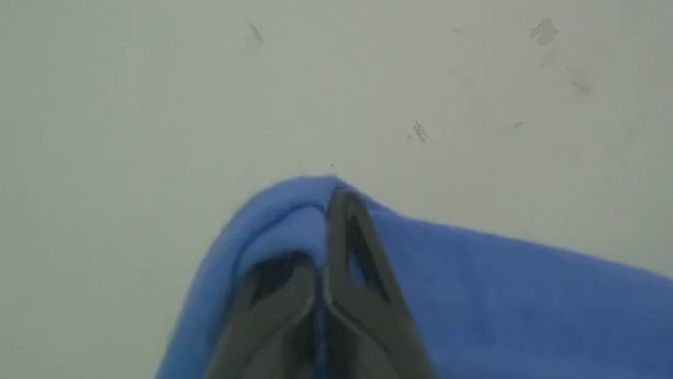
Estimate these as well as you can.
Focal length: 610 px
pixel 107,128 depth estimate ... 375 millimeters.
distance camera to pixel 98,114 ... 372 millimeters.
pixel 16,215 depth (from camera) ... 391 millimeters.
spatial distance pixel 564,4 to pixel 107,128 ... 305 millimeters.
pixel 67,109 ↔ pixel 512,126 distance ... 287 millimeters.
